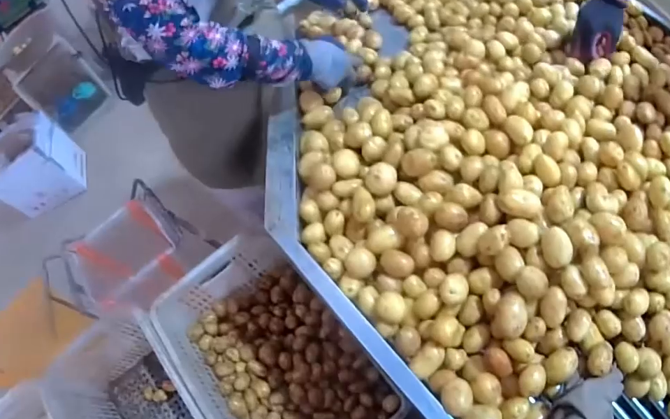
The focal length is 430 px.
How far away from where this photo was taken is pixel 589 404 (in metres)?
0.408

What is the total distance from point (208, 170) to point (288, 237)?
15.06 inches

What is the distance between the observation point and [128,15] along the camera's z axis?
49.3 cm

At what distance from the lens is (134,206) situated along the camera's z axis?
0.891 m

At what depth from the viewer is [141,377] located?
109.0 cm

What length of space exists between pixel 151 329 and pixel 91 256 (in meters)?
0.223

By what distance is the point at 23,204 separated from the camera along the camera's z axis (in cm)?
176.0

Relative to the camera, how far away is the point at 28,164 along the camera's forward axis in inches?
61.09

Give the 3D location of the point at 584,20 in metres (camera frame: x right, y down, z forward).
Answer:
(0.461, -0.342, 0.631)

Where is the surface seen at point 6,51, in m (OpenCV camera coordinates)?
(-1.679, -0.857, 1.652)

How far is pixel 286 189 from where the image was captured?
686 millimetres

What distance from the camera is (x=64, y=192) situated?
1810mm

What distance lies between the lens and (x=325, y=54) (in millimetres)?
717

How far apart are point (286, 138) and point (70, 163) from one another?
1535mm

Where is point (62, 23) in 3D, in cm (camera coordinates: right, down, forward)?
(-142.9, -103.2, 182.2)
